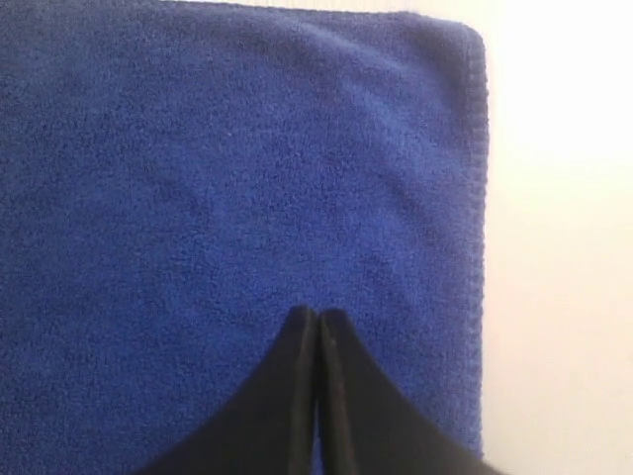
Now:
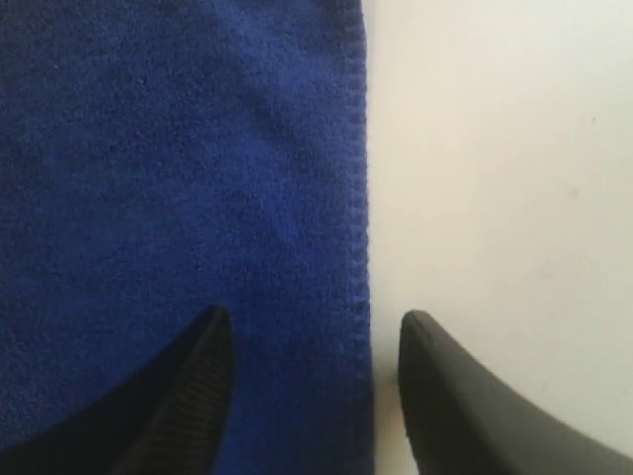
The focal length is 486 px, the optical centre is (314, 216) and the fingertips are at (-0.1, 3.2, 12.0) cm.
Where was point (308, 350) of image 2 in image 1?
[429, 402]
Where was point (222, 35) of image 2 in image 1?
[369, 123]
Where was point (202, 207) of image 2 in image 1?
[343, 266]
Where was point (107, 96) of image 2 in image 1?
[270, 163]
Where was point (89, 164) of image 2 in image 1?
[252, 219]
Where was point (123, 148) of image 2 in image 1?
[280, 209]
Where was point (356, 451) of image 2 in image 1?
out of view
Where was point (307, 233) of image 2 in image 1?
[431, 299]
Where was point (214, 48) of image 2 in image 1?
[361, 134]
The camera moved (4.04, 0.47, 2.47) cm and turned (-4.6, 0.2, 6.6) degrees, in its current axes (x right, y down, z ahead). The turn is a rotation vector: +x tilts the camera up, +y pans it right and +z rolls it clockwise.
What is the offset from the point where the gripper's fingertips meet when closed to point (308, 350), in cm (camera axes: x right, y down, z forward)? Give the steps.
Match in image 1: (429, 402)
Lens distortion: small
With the camera's turn undone = (429, 402) rotated by (4.6, -0.2, -6.6) degrees = (442, 345)
Disparity in x = 442 - 308 = 134 px
Pixels from centre = 442 - 314 = 128 px
Depth = (focal length × move right - pixels from centre × move ahead) / disparity = (486 × 4.04 - 128 × 2.47) / 134 = (1963.44 - 316.16) / 134 = 1647.28 / 134 = 12.3 cm
Right of the camera = (x - centre x) × depth / focal length = (308 - 314) × 12.3 / 486 = -0.2 cm
Down from the camera = (y - centre y) × depth / focal length = (350 - 216) × 12.3 / 486 = 3.4 cm
From the fingertips = (right, down, depth) - fingertips = (-0.2, 3.4, 12.3) - (-0.1, 3.2, 12.0) = (-0.1, 0.2, 0.3) cm
Is that point where the fingertips would close? yes
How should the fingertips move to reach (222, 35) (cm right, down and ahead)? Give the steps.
Match in image 1: (369, 123)
Lens distortion: small
With the camera's turn undone = (369, 123) rotated by (4.6, -0.2, -6.6) degrees = (355, 76)
Disparity in x = 355 - 222 = 133 px
Pixels from centre = 355 - 314 = 41 px
Depth = (focal length × move right - pixels from centre × move ahead) / disparity = (486 × 4.04 - 41 × 2.47) / 133 = (1963.44 - 101.27) / 133 = 1862.17 / 133 = 14.0 cm
Right of the camera = (x - centre x) × depth / focal length = (222 - 314) × 14.0 / 486 = -2.7 cm
Down from the camera = (y - centre y) × depth / focal length = (35 - 216) × 14.0 / 486 = -5.2 cm
From the fingertips = (right, down, depth) - fingertips = (-2.7, -5.2, 14.0) - (-0.1, 3.2, 12.0) = (-2.6, -8.4, 2.0) cm
Is that point where the fingertips would close? no
